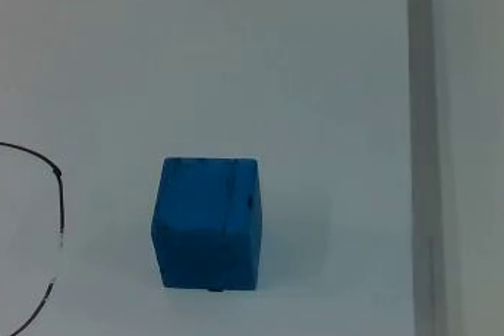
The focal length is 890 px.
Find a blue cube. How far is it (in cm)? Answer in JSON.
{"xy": [208, 223], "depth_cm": 43.1}
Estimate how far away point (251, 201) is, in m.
0.442
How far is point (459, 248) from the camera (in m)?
0.486
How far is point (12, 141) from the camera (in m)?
0.550
